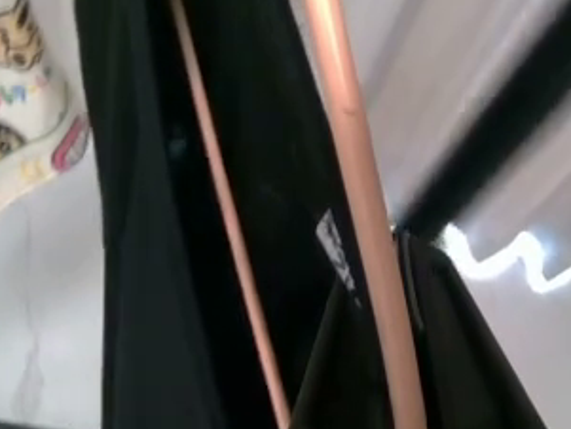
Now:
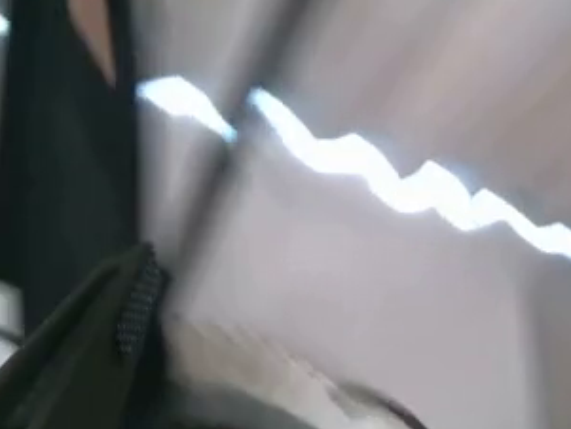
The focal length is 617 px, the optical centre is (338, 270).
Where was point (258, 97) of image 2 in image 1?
hidden
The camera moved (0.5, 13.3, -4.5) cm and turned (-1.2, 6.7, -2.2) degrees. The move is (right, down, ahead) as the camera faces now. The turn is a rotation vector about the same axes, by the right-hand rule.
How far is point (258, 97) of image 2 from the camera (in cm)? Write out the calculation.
Match in image 1: hidden, so can't triangulate
Estimated depth ≈ 126.3 cm
